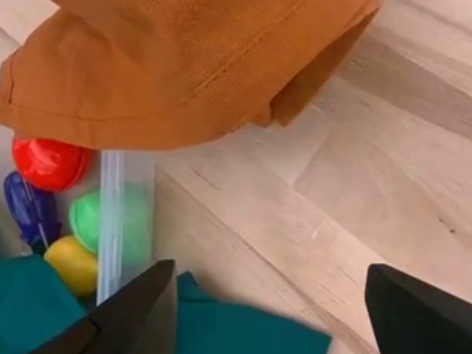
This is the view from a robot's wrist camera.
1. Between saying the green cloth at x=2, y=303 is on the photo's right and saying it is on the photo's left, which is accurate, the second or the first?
The second.
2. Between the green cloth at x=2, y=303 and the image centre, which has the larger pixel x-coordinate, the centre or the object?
The centre.
